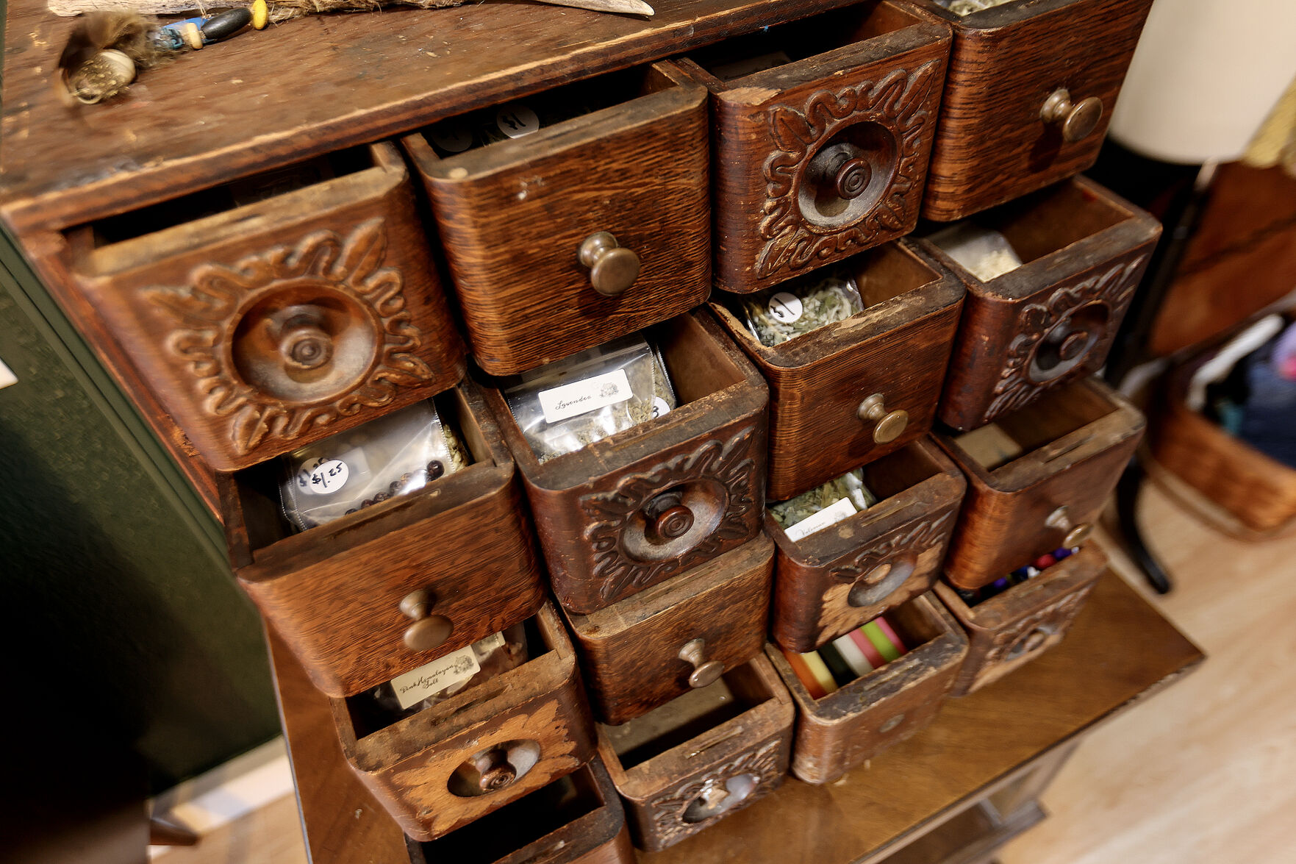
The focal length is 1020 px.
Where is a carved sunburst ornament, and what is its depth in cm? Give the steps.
Pixel: (307, 330)
Opposite edges: (178, 358), (409, 312)
Size in the image = sqrt((409 - 178)^2 + (358 - 312)^2) = 236 px
Physical size: about 8.2 cm
Depth = focal length * physical size / size in the image = 1020 * 8.2 / 236 = 35.4 cm
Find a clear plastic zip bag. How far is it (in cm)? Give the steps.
Pixel: (368, 466)
Opposite edges: (281, 498), (453, 434)
Size in the image = sqrt((453 - 281)^2 + (498 - 434)^2) = 184 px
Physical size: about 8.1 cm
Depth = focal length * physical size / size in the image = 1020 * 8.1 / 184 = 44.9 cm
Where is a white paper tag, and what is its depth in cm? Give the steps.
Pixel: (584, 395)
Opposite edges: (542, 407), (628, 381)
Size in the image = sqrt((628 - 542)^2 + (407 - 381)^2) = 90 px
Physical size: about 4.1 cm
Depth = focal length * physical size / size in the image = 1020 * 4.1 / 90 = 46.5 cm
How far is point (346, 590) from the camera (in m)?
0.39
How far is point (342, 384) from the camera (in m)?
0.37
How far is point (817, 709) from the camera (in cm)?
55.5
